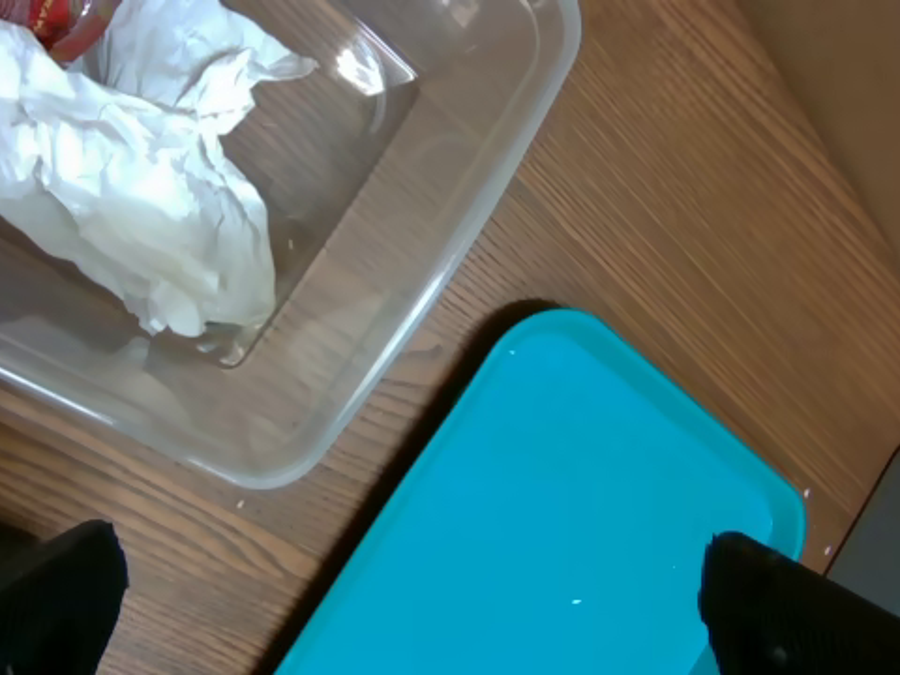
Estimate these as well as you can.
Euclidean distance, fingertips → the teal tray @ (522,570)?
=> 27.8 centimeters.
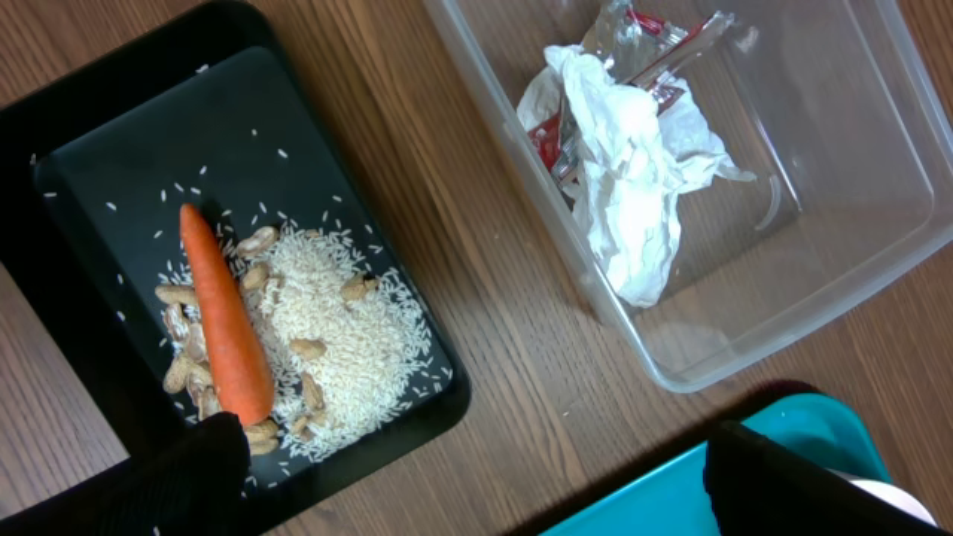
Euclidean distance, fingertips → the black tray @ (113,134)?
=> 31.7 centimeters.
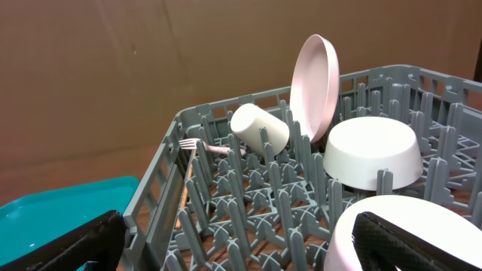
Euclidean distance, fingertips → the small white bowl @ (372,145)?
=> 24.8 centimeters.
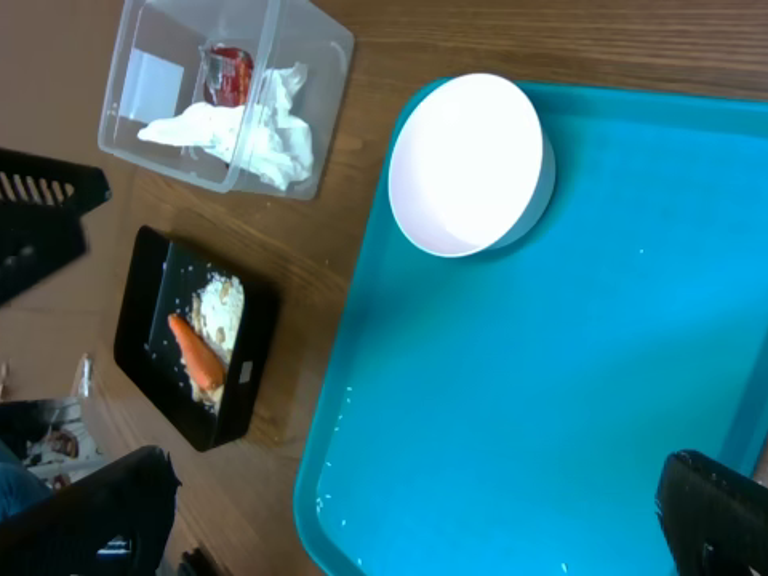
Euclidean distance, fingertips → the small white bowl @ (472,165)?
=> 30.1 centimeters.
